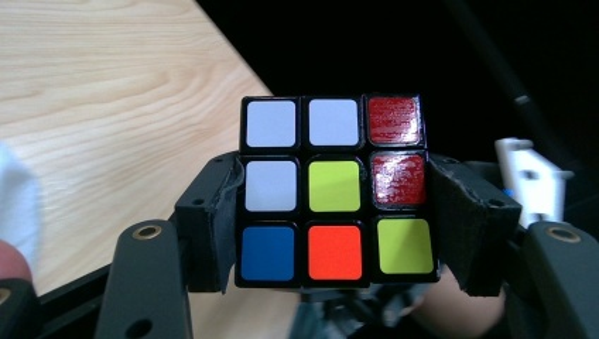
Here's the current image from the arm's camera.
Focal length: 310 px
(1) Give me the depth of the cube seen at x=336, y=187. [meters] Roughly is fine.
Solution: 0.09 m or so.
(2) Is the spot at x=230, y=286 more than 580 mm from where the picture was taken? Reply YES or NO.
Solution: NO
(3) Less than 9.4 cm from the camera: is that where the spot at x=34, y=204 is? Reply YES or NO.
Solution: NO
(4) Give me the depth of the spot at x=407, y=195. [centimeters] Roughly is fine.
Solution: Somewhere near 9 cm.
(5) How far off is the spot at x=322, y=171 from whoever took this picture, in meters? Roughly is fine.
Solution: Maybe 0.10 m.
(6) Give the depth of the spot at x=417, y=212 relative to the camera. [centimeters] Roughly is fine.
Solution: It's about 9 cm away.
